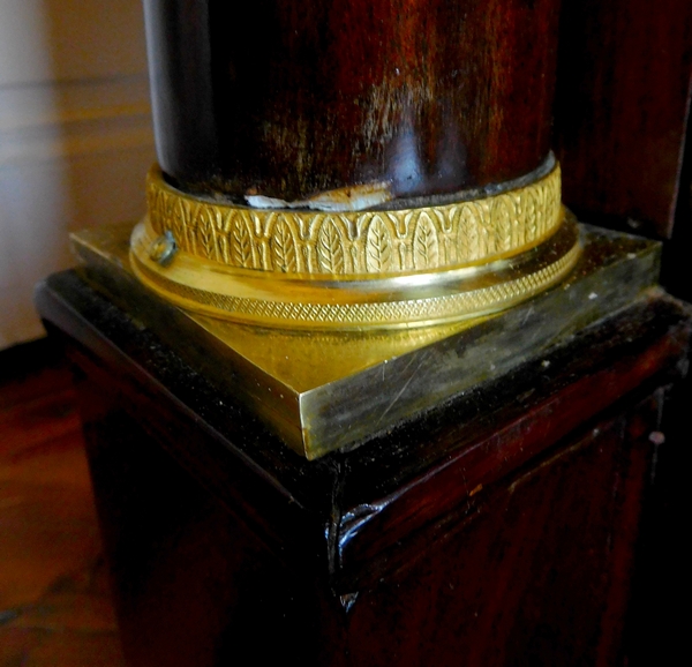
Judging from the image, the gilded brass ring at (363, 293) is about 9 centimeters long.
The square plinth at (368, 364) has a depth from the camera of 21 centimeters.
